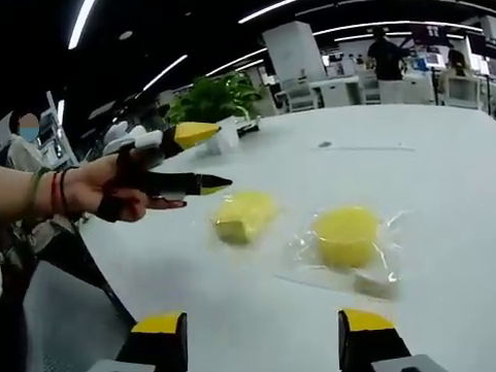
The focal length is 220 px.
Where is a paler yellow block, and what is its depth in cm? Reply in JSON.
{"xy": [245, 212], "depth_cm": 33.6}
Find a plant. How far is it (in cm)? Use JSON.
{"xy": [213, 99], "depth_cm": 71.4}
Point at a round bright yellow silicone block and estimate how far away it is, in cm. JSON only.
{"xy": [344, 230], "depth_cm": 23.8}
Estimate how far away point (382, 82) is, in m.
2.016
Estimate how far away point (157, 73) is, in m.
4.421
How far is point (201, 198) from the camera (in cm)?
55.0
